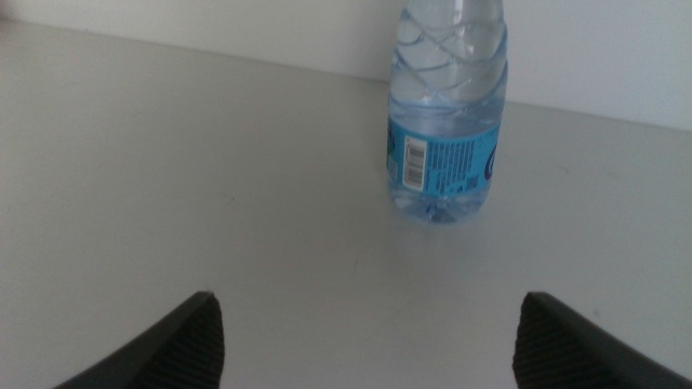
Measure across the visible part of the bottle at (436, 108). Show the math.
True span: about 6.7 cm
Edges: (389, 105), (502, 114)
Span in pixels = sqrt((502 - 389)^2 + (114 - 105)^2) = 113 px
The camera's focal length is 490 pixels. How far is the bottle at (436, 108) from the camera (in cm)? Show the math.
Depth = focal length * true span / span in pixels = 490 * 6.7 / 113 = 29.1 cm
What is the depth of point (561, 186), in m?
0.345
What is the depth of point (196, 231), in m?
0.315
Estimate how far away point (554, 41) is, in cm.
40.0
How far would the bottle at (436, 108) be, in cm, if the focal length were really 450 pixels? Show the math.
Depth = focal length * true span / span in pixels = 450 * 6.7 / 113 = 26.7 cm
